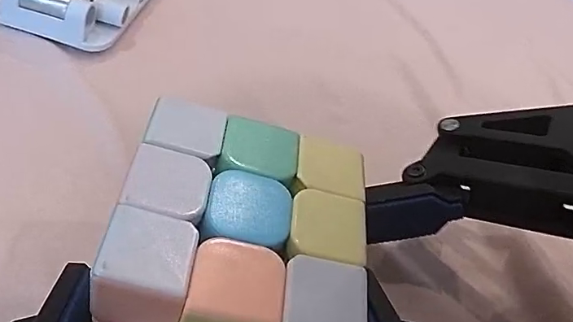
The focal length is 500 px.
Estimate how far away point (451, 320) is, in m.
0.160
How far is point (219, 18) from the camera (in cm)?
25.6
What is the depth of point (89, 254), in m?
0.148
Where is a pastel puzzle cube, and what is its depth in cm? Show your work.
Location: (227, 276)
Endpoints: (103, 237), (364, 267)
Size in pixels = √((364 − 103)² + (267 − 237)²) = 263 px
Actual size ≈ 5.2 cm
Depth = focal length × actual size ÷ size in pixels = 500 × 5.2 ÷ 263 = 9.9 cm
